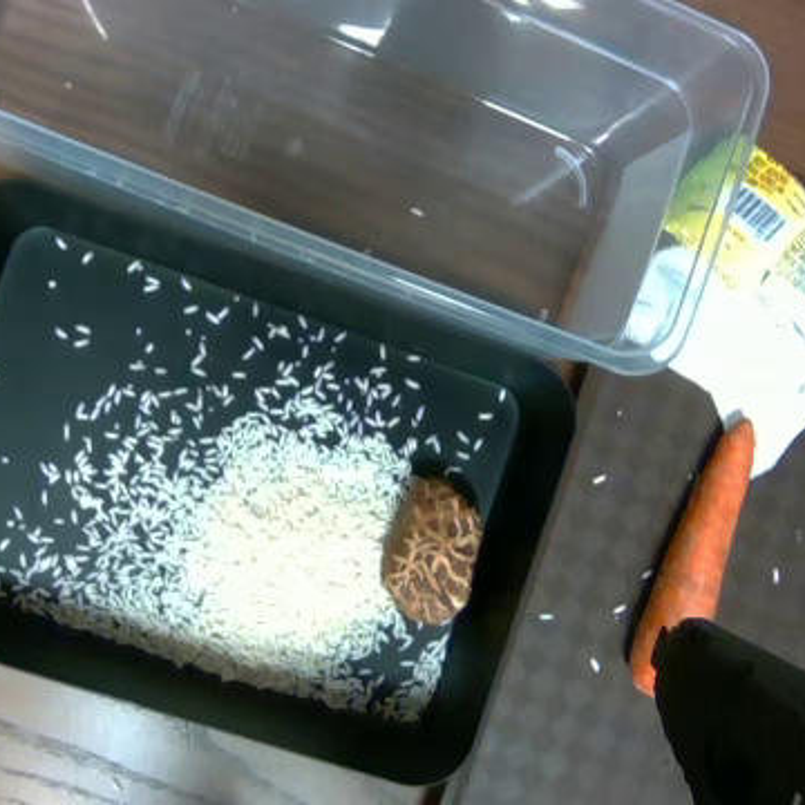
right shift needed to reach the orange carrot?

yes

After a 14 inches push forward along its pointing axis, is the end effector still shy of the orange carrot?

no

